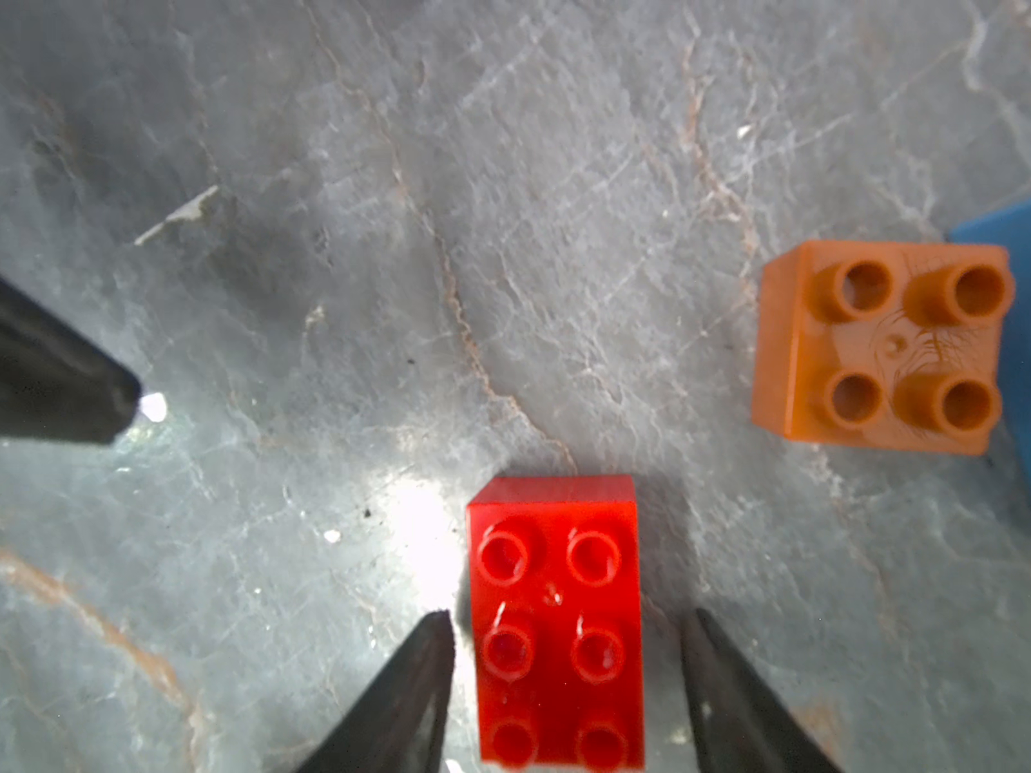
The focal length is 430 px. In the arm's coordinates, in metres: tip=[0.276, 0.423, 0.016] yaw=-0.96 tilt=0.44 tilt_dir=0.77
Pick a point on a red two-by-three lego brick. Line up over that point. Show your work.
Red two-by-three lego brick: at (555, 569)
Spot straight below the gripper: (567, 632)
Error right in the picture ≈ -0.001 m
Error up in the picture ≈ 0.021 m
Picture right, in the arm's axes = (cos(yaw), sin(yaw)) = (cos(-0.96), sin(-0.96)) = (0.574, -0.819)
Picture up, in the arm's axes = (-sin(yaw), cos(yaw)) = (0.819, 0.574)
Move = error right × picture right + error up × picture up = -0.001 × (0.574, -0.819) + 0.021 × (0.819, 0.574) = (0.017, 0.013) m
Goal = tip + move = (0.276, 0.423) + (0.017, 0.013) = (0.293, 0.436) m
Distance to move = √(0.017² + 0.013²) = 0.021 m
Lined up already (within 0.02 m)? 0.021 ≥ 0.02, so no
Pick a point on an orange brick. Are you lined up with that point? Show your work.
Orange brick: at (881, 348)
Spot straight below the gripper: (567, 632)
Error right in the picture ≈ 0.052 m
Error up in the picture ≈ 0.057 m
Picture right, in the arm's axes = (cos(yaw), sin(yaw)) = (cos(-0.96), sin(-0.96)) = (0.574, -0.819)
Picture up, in the arm's axes = (-sin(yaw), cos(yaw)) = (0.819, 0.574)
Move = error right × picture right + error up × picture up = 0.052 × (0.574, -0.819) + 0.057 × (0.819, 0.574) = (0.077, -0.010) m
Goal = tip + move = (0.276, 0.423) + (0.077, -0.010) = (0.353, 0.413) m
Distance to move = √(0.077² + (-0.010)²) = 0.078 m
Lined up (within 0.02 m)? 0.078 ≥ 0.02, so no
